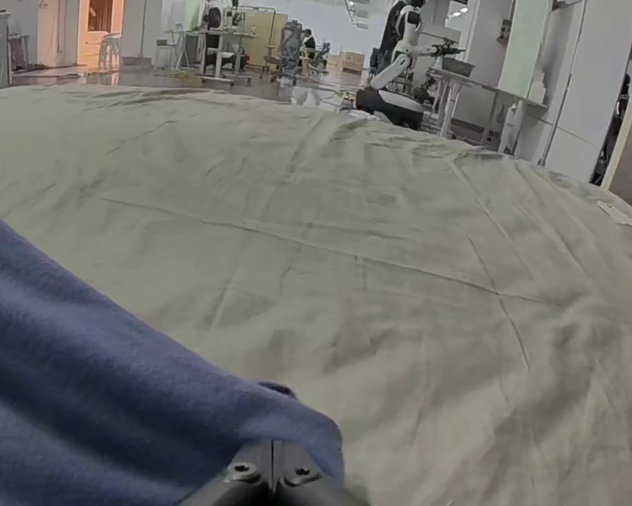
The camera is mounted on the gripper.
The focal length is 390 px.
Prompt: Which one is more distant from the lens: point (290, 376) or point (402, 53)?
Response: point (402, 53)

Prompt: Which one is more distant from the lens: point (344, 0) or point (234, 240)?
Response: point (344, 0)

Prompt: Which one is more distant from the lens: point (45, 7) or point (580, 430)?
Response: point (45, 7)

Prompt: distance camera point (223, 491)
Response: about 7.4 centimeters

